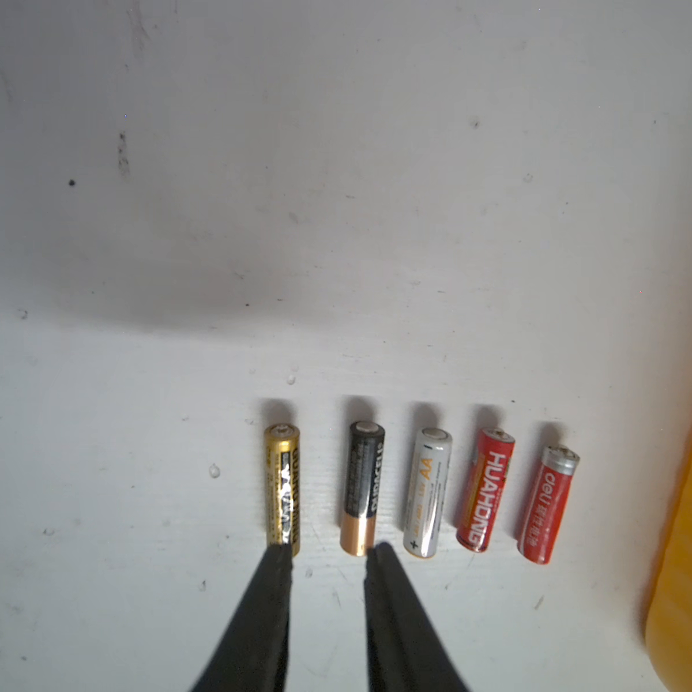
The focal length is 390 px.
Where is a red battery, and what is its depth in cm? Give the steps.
Position in the image: (493, 440)
Edge pixels: (468, 548), (498, 429)
Size in the image = sqrt((498 - 468)**2 + (548 - 429)**2) = 123 px
True size ~ 4.9 cm
Depth = focal length * true size / size in the image = 390 * 4.9 / 123 = 15.5 cm
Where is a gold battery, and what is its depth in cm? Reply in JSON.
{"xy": [281, 436], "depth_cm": 14.1}
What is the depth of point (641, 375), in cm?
17.2
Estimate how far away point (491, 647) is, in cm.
18.9
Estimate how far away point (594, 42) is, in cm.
14.2
